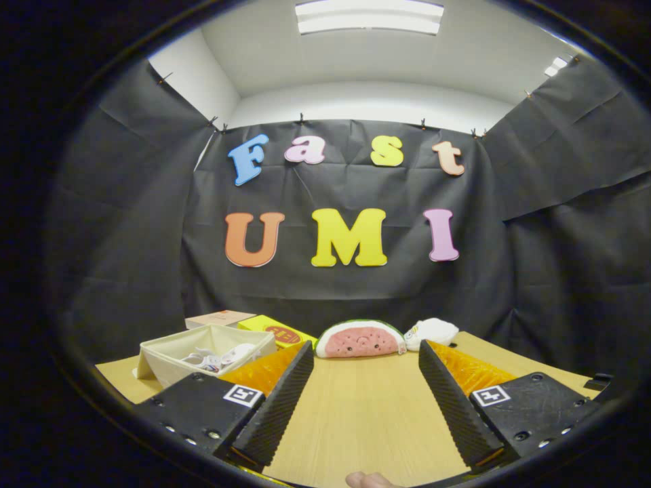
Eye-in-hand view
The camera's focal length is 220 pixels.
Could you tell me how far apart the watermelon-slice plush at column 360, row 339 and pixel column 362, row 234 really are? 548 mm
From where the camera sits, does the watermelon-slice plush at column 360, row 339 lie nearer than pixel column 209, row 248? Yes
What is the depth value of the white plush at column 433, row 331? 586 mm
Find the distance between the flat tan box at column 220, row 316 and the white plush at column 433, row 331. 758 mm
